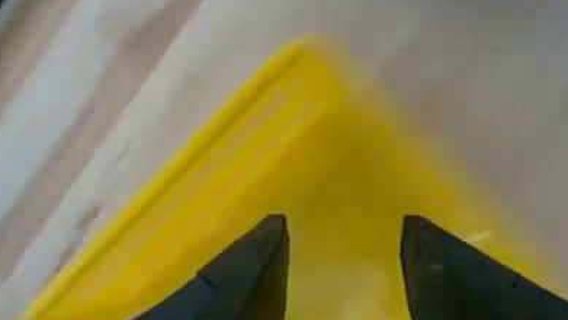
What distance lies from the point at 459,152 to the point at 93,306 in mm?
164

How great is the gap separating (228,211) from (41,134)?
4.42 inches

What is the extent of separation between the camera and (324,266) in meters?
0.203

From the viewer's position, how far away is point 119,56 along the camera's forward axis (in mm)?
236

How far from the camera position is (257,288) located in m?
0.070

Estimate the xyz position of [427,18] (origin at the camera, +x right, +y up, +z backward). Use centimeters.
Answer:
(6.1, 6.0, -19.5)

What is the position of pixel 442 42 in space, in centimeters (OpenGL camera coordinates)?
(6.6, 4.9, -19.4)

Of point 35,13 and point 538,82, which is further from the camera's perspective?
point 35,13

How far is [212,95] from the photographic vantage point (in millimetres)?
221

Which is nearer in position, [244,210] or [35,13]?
[244,210]

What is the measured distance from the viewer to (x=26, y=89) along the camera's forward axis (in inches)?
9.85

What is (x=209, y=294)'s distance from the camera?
2.69 inches

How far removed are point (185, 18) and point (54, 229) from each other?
0.125 metres

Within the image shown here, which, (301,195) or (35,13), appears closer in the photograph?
(301,195)

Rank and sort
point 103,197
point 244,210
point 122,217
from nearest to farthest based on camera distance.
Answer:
1. point 122,217
2. point 244,210
3. point 103,197

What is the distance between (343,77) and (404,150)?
4.1 centimetres

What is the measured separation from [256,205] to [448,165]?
84 millimetres

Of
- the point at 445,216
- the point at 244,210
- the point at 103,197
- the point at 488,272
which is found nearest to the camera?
the point at 488,272

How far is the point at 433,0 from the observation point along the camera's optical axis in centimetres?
19.5

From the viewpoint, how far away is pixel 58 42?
0.245 meters

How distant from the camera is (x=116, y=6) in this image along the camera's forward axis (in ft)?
0.776

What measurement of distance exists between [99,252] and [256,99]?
0.079 m

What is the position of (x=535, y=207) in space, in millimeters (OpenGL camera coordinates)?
(100, -19, -182)
